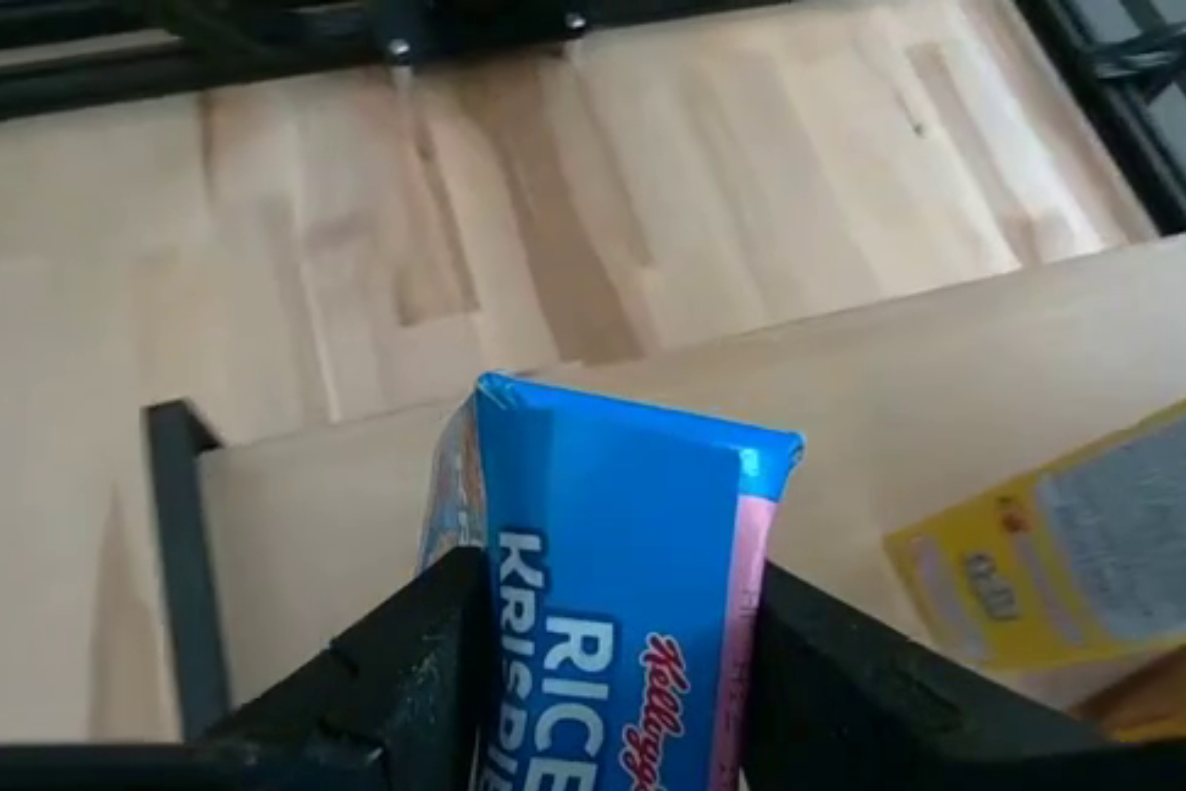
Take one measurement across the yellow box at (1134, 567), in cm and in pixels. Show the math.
Physical size: about 4.1 cm
Edge pixels: (1081, 450), (1170, 645)
Size in pixels = sqrt((1170 - 1081)^2 + (645 - 450)^2) = 214 px
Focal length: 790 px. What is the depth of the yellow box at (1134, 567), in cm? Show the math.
Distance = focal length * physical size / size in pixels = 790 * 4.1 / 214 = 15.1 cm
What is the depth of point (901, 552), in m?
0.23
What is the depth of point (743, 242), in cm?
44.8
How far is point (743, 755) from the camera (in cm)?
8.9
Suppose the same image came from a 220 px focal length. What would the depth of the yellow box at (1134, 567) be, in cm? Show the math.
Distance = focal length * physical size / size in pixels = 220 * 4.1 / 214 = 4.2 cm
